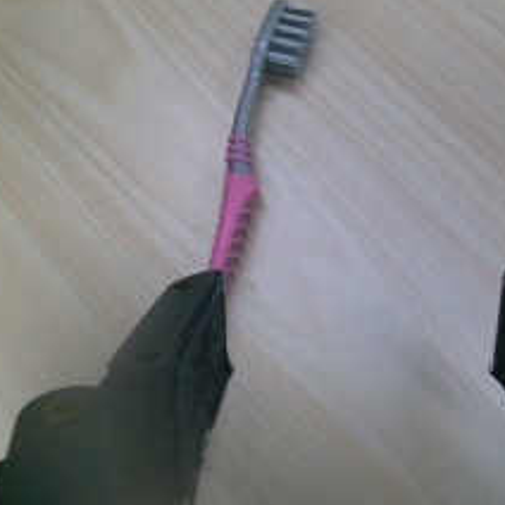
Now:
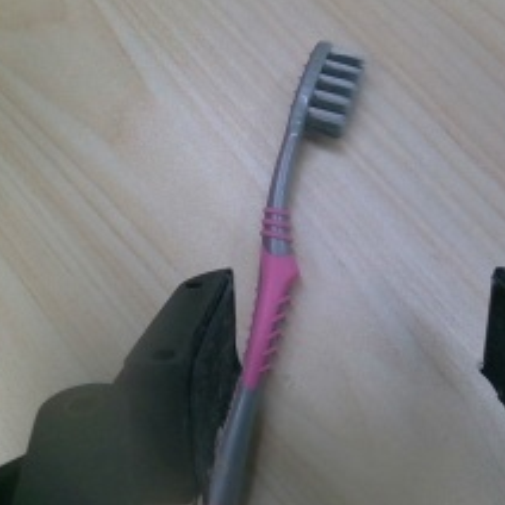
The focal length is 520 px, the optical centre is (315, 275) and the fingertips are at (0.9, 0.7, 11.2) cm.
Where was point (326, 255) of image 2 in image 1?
[284, 178]
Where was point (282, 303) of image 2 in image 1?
[243, 214]
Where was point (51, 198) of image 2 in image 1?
[41, 140]
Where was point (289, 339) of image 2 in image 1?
[251, 249]
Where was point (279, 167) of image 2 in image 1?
[242, 103]
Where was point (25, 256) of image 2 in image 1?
[17, 189]
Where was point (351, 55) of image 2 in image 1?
[305, 9]
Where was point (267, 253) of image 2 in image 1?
[231, 173]
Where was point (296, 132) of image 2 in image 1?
[256, 73]
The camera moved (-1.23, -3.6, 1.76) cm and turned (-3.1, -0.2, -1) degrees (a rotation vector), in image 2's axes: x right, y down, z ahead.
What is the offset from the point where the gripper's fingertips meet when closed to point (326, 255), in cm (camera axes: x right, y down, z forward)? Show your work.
Match in image 1: (284, 178)
Lens distortion: small
With the camera's turn undone = (284, 178) rotated by (3.1, 0.2, 1) degrees = (287, 148)
Shift in y = 148 - 255 = -107 px
Pixels from centre = 148 - 275 = -127 px
Depth = (focal length * move down - pixels from centre * move ahead) / shift = (520 * (-3.6) - (-127) * 1.76) / (-107) = (-1872 - (-223.52)) / (-107) = -1648.48 / (-107) = 15.4 cm
Right of the camera = (x - centre x) * depth / focal length = (326 - 315) * 15.4 / 520 = 0.3 cm
Down from the camera = (y - centre y) * depth / focal length = (255 - 275) * 15.4 / 520 = -0.6 cm
Offset = (right, down, depth) - fingertips = (0.3, -0.6, 15.4) - (0.9, 0.7, 11.2) = (-0.6, -1.3, 4.2) cm
Would closing now pinch that exact spot? no
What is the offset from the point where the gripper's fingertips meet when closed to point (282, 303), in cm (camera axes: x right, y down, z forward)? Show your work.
Match in image 1: (243, 214)
Lens distortion: small
With the camera's turn undone = (243, 214) rotated by (3.1, 0.2, 1) degrees = (246, 184)
Shift in y = 184 - 303 = -119 px
Pixels from centre = 184 - 275 = -91 px
Depth = (focal length * move down - pixels from centre * move ahead) / shift = (520 * (-3.6) - (-91) * 1.76) / (-119) = (-1872 - (-160.16)) / (-119) = -1711.84 / (-119) = 14.4 cm
Right of the camera = (x - centre x) * depth / focal length = (282 - 315) * 14.4 / 520 = -0.9 cm
Down from the camera = (y - centre y) * depth / focal length = (303 - 275) * 14.4 / 520 = 0.8 cm
Offset = (right, down, depth) - fingertips = (-0.9, 0.8, 14.4) - (0.9, 0.7, 11.2) = (-1.8, 0.1, 3.2) cm
Would closing now pinch that exact spot? no
